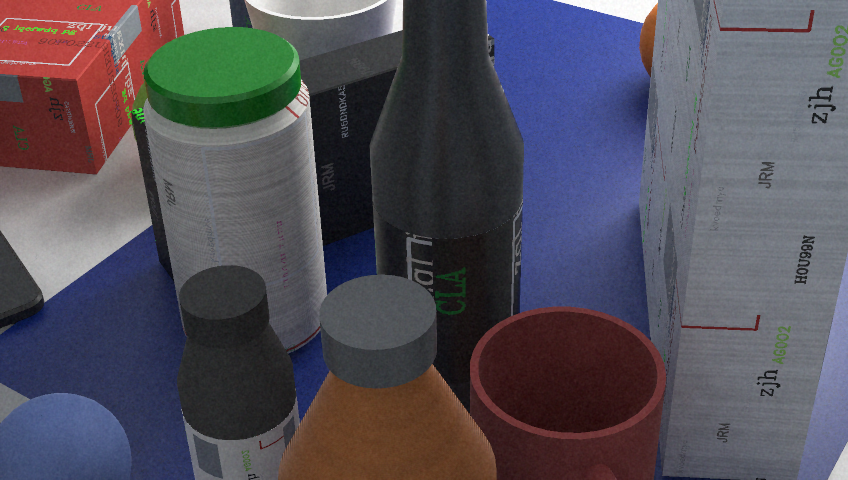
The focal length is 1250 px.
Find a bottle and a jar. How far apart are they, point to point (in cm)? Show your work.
Bottle: pixel (234, 378), depth ~ 43.5 cm
Jar: pixel (239, 167), depth ~ 52.0 cm
Gap in the image plane ~ 7.9 cm
Depth gap = 52.0 - 43.5 = 8.5 cm
Straight-line distance = sqrt(gap in the image plane**2 + depth gap**2) = sqrt(7.9**2 + 8.5**2) = 11.6 cm
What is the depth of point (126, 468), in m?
0.50
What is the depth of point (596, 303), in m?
0.62
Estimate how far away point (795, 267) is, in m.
0.46
